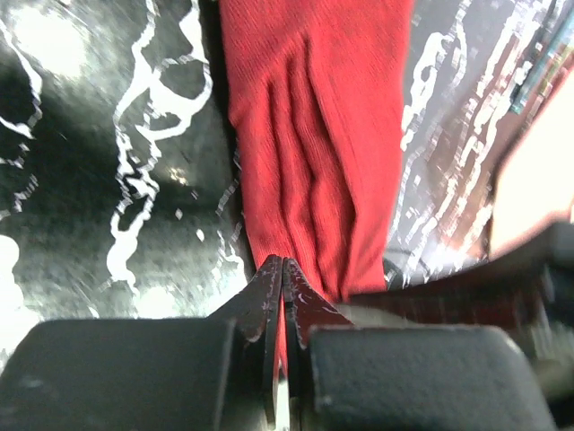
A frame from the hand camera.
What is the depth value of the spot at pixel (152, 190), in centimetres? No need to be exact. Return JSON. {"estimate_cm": 12}
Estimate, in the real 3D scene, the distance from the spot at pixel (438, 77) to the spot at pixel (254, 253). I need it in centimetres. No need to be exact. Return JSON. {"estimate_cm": 16}
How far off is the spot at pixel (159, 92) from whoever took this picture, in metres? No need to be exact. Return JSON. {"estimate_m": 0.11}
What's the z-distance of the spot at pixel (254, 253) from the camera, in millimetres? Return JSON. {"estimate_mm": 163}
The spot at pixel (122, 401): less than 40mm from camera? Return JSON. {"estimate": true}
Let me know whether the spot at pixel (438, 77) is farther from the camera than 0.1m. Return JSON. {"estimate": true}
